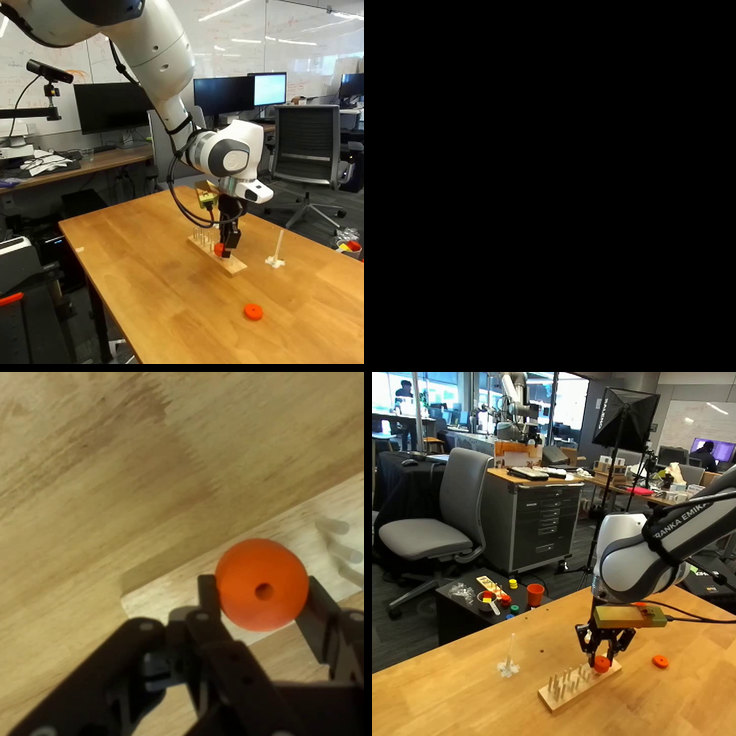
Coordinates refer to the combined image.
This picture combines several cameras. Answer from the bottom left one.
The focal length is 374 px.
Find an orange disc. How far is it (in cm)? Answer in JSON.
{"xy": [252, 565], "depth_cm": 14.7}
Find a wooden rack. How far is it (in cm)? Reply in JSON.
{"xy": [161, 591], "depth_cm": 18.9}
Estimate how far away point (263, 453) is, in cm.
18.8
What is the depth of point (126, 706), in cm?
10.0
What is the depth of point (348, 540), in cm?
18.3
